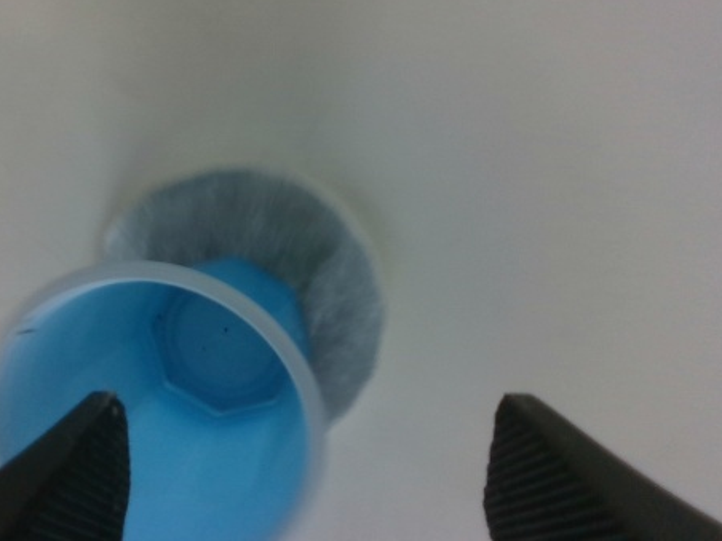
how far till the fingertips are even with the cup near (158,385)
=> 8.9 centimetres along the approach axis.
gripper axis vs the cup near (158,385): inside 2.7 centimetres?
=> No
